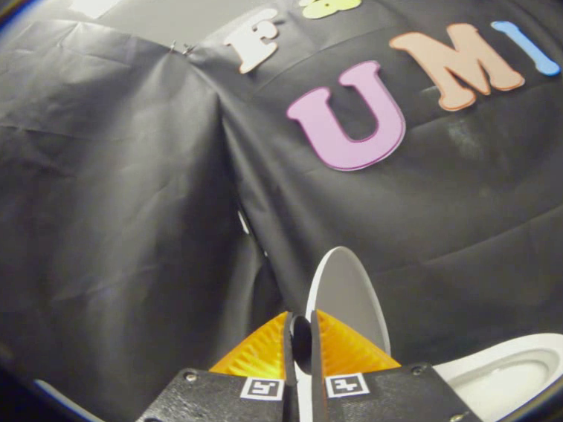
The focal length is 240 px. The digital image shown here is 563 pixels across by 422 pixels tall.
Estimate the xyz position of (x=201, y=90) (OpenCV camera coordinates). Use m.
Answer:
(-0.311, -0.503, 0.741)

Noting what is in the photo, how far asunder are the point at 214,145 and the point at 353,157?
38.5 centimetres

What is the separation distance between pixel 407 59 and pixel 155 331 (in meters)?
0.903

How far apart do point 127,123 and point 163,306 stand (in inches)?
20.59

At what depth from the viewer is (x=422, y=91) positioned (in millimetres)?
441

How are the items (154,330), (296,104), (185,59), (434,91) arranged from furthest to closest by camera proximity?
(185,59) → (296,104) → (434,91) → (154,330)

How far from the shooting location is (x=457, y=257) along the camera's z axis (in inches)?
16.55

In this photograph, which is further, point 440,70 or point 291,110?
point 291,110

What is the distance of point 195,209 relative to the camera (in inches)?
20.18

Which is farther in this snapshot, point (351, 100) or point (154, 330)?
point (351, 100)

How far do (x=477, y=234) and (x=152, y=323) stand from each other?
2.252 feet

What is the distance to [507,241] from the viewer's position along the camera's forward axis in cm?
35.0

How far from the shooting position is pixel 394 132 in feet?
1.617

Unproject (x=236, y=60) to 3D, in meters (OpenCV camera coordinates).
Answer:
(-0.199, -0.672, 0.749)

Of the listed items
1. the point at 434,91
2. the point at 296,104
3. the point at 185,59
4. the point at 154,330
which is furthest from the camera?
the point at 185,59

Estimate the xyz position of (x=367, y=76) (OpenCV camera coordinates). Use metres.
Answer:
(0.216, -0.412, 0.508)

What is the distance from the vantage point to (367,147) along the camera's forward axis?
53.0 centimetres

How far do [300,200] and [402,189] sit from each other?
0.255m

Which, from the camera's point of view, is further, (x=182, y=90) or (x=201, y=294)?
(x=182, y=90)

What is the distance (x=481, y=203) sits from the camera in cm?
39.0

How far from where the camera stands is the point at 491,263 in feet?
1.221

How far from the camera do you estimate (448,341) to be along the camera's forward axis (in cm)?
40.5

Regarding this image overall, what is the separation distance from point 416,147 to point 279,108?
0.411m
